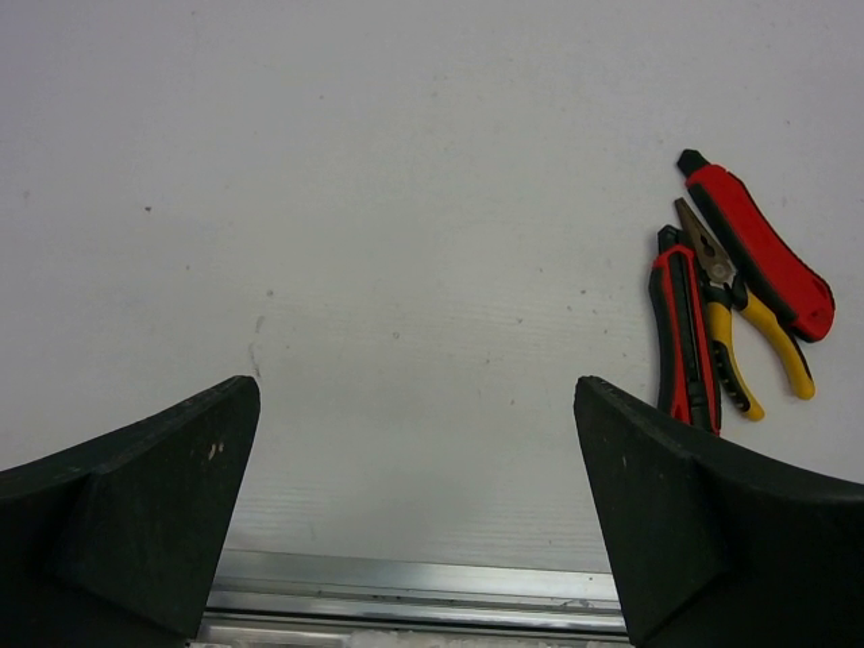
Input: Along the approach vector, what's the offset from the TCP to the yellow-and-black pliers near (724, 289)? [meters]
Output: The fingertips would come level with the yellow-and-black pliers near (724, 289) after a forward move of 0.169 meters.
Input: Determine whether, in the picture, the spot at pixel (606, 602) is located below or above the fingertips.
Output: In the picture, the spot at pixel (606, 602) is below the fingertips.
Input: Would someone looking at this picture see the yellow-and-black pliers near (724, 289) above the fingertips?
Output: Yes.
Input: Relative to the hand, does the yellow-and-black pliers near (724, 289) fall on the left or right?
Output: Horizontally, the yellow-and-black pliers near (724, 289) are offset from the gripper to the right.
